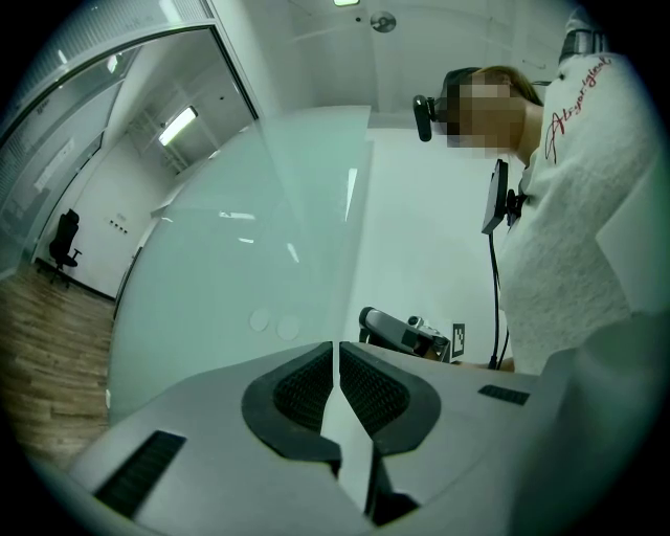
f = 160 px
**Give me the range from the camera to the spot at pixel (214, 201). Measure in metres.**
0.635 m, roughly.

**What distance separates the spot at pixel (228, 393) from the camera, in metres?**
It's roughly 0.048 m from the lens.

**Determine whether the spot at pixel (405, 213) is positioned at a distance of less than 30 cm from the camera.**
No

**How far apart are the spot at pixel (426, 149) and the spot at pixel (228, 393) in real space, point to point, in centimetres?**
My estimate is 126.8 cm.

